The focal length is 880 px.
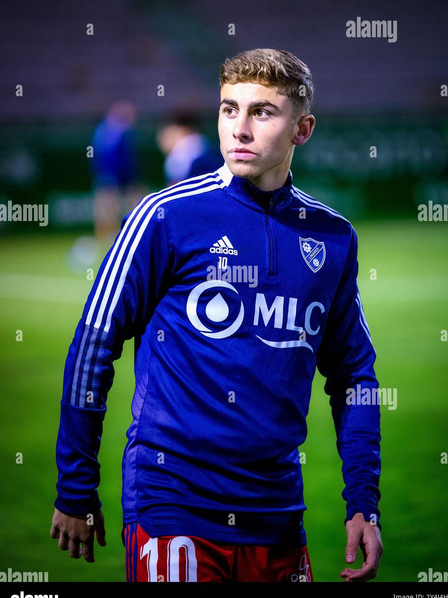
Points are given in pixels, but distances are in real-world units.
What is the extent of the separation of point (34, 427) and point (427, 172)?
10.2 m

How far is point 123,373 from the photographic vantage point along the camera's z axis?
704 centimetres

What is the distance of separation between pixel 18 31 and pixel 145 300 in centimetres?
1512

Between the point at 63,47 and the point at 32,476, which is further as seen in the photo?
the point at 63,47

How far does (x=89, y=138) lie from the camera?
13592mm

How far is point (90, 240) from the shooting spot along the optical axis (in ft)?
40.9

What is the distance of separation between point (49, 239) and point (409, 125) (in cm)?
597

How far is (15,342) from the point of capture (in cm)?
766

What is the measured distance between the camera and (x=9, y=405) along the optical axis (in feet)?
19.6

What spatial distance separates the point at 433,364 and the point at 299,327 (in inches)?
207

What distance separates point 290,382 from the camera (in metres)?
2.24

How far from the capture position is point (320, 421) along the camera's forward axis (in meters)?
5.98

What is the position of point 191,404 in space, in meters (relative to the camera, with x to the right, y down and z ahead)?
(-0.08, 0.26, 2.17)

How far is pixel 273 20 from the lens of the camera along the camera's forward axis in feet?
54.2

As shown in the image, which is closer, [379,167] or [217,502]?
[217,502]

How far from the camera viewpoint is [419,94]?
665 inches

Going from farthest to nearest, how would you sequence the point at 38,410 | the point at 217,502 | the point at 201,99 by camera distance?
the point at 201,99 → the point at 38,410 → the point at 217,502

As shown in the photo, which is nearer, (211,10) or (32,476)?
(32,476)

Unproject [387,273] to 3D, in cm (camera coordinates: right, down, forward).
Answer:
(204, -32, 1098)

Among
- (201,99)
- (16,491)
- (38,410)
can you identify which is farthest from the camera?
(201,99)

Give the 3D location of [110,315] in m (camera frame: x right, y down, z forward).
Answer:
(-0.28, 0.04, 2.16)

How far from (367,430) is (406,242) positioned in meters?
10.7
